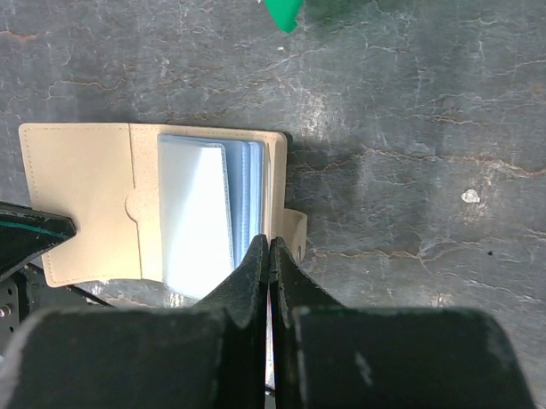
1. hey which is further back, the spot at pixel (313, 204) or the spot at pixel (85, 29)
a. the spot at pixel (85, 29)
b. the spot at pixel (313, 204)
a.
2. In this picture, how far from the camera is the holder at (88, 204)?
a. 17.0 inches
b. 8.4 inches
b.
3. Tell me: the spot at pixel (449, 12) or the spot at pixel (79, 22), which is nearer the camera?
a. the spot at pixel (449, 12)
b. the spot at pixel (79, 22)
a.
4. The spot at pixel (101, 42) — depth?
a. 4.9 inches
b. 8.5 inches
b.
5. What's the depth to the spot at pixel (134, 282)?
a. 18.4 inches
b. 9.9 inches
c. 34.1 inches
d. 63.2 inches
b.
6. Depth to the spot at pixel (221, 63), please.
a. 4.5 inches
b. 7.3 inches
b.
